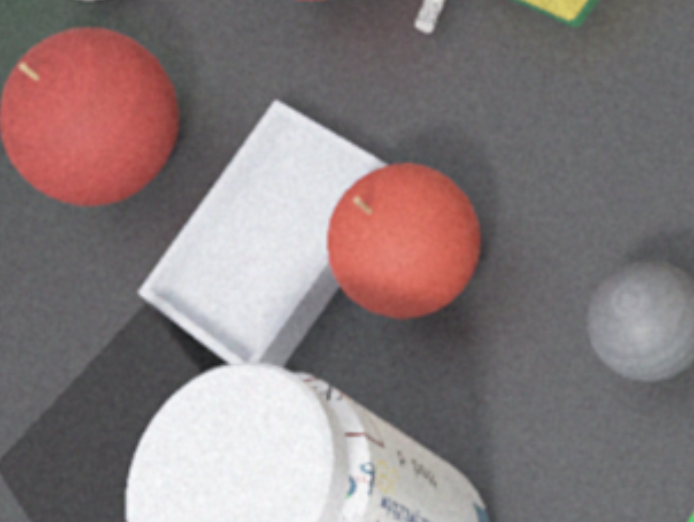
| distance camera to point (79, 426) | 645 millimeters |
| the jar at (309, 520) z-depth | 457 millimeters |
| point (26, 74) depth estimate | 677 millimeters |
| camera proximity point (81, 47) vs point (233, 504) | point (233, 504) |
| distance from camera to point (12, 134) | 677 millimeters |
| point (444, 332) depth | 604 millimeters |
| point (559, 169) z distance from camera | 608 millimeters |
